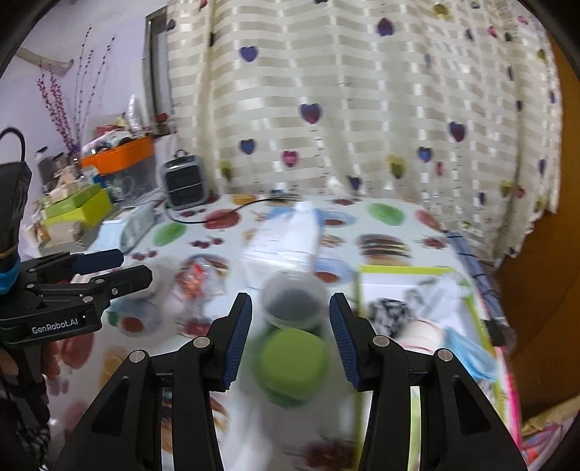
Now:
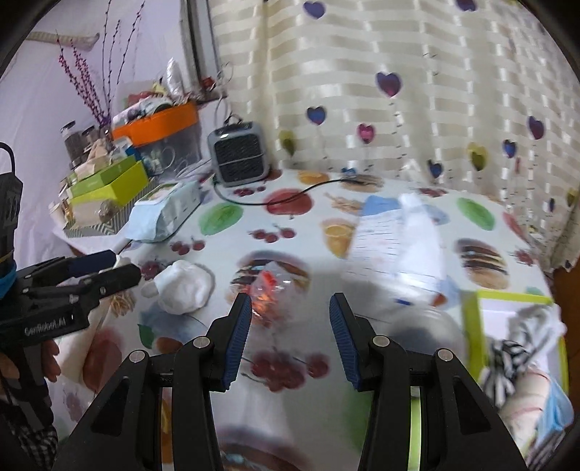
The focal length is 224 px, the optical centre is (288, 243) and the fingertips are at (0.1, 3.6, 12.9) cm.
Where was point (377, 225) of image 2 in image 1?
[270, 224]
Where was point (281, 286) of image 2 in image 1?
[206, 272]
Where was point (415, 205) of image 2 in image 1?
[306, 209]
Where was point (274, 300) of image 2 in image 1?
[201, 282]
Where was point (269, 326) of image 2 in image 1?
[196, 300]
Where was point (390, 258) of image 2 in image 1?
[272, 243]
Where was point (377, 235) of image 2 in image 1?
[268, 230]
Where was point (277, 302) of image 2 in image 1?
[203, 283]
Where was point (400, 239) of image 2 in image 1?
[282, 231]
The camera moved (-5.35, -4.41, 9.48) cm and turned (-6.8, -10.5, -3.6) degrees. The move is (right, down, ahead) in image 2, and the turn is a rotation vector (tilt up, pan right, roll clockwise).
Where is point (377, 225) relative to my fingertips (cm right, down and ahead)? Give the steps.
Match in image 1: (270, 224)
Lens distortion: too large to triangulate
Depth ~ 20.9 cm
Right of the camera ~ 8.9 cm
Down from the camera ~ -1.7 cm
Offset = (right, down, depth) - fingertips = (8.9, -1.7, 20.9) - (0.1, 3.6, 12.9) = (8.8, -5.3, 8.0) cm
Between the fingers? no
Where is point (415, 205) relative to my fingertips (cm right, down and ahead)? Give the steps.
Match in image 1: (306, 209)
Lens distortion: too large to triangulate
Depth ~ 22.0 cm
Right of the camera ~ 14.3 cm
Down from the camera ~ -4.2 cm
Offset = (right, down, depth) - fingertips = (14.3, -4.2, 22.0) - (0.1, 3.6, 12.9) = (14.2, -7.8, 9.1) cm
Between the fingers? no
